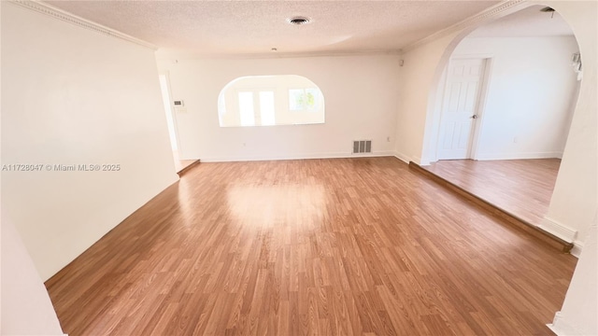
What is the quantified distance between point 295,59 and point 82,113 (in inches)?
168

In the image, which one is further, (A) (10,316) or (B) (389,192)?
(B) (389,192)

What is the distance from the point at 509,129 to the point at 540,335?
5116 mm

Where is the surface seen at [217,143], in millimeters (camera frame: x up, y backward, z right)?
(633, -6086, -2089)

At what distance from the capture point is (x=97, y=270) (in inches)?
86.2

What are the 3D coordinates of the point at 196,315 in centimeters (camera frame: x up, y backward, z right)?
(-104, -168, -72)

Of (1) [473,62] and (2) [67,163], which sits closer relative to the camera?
(2) [67,163]

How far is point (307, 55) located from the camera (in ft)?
18.2

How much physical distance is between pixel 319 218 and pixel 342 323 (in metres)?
1.49

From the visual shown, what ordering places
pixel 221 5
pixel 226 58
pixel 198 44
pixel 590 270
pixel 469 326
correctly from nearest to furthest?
pixel 590 270 → pixel 469 326 → pixel 221 5 → pixel 198 44 → pixel 226 58

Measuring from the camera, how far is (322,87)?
5.77m

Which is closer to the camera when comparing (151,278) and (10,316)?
(10,316)

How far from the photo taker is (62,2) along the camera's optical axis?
88.2 inches

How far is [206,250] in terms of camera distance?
2.43 m

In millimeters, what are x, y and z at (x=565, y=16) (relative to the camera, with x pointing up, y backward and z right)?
(1320, -2070, 2319)

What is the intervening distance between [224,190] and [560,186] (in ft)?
13.8

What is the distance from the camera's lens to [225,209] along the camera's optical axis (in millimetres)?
3389

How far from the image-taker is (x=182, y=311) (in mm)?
1715

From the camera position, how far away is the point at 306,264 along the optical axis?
2.17 meters

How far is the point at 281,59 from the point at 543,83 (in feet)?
18.1

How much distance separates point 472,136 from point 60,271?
6.94 metres

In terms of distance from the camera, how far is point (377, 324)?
5.15 ft

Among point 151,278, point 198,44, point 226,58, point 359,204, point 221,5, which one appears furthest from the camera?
point 226,58
